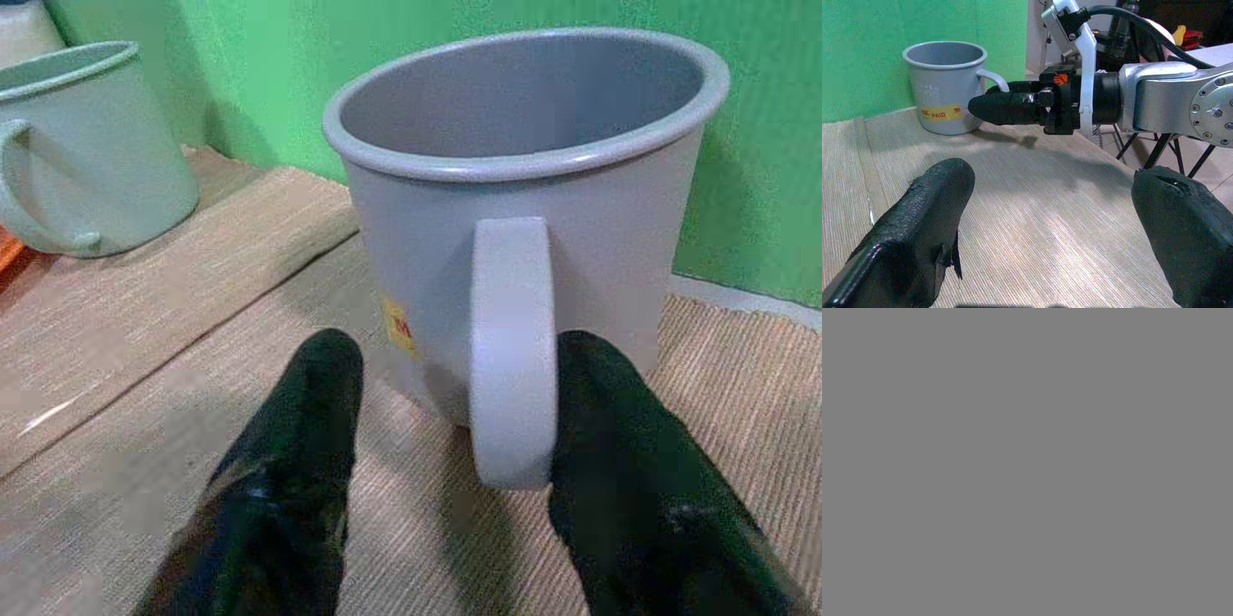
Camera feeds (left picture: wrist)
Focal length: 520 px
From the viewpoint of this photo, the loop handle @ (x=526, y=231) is 4 inches away.
